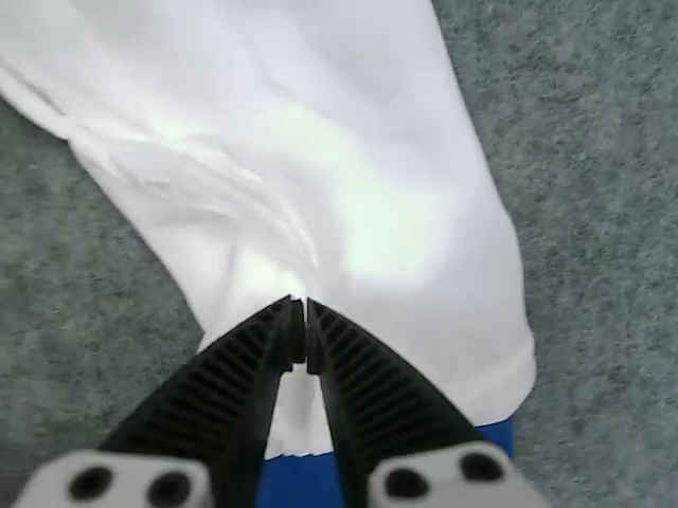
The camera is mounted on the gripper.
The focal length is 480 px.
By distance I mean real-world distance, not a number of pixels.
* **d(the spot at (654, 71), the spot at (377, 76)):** 9.9 centimetres
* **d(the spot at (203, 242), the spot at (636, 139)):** 16.4 centimetres
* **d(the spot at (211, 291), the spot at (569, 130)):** 14.5 centimetres
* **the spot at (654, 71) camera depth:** 16.9 centimetres
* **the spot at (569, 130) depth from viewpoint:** 17.6 centimetres
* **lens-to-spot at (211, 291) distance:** 18.1 centimetres
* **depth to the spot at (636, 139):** 17.9 centimetres
